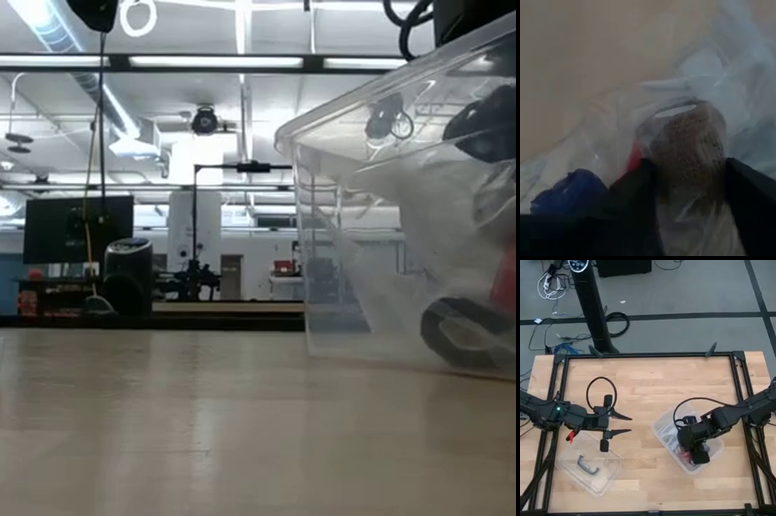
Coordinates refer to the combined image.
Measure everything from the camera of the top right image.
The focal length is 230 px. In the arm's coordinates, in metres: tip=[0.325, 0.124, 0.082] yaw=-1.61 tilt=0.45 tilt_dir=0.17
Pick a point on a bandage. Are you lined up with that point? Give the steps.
Bandage: pixel (688, 146)
Spot straight below the gripper: (691, 167)
Offset right in the image ≈ -0.001 m
Offset up in the image ≈ 0.010 m
Image right, in the arm's axes = (cos(yaw), sin(yaw)) = (cos(-1.61), sin(-1.61)) = (-0.039, -0.999)
Image up, in the arm's axes = (-sin(yaw), cos(yaw)) = (0.999, -0.039)
Move = offset right · image right + offset up · image up = -0.001 · (-0.039, -0.999) + 0.010 · (0.999, -0.039) = (0.010, 0.001) m
New position = tip + move = (0.325, 0.124) + (0.010, 0.001) = (0.335, 0.125) m
Length of the move = √(0.010² + 0.001²) = 0.010 m
Lined up (within 0.02 m)? 0.010 < 0.02, so yes
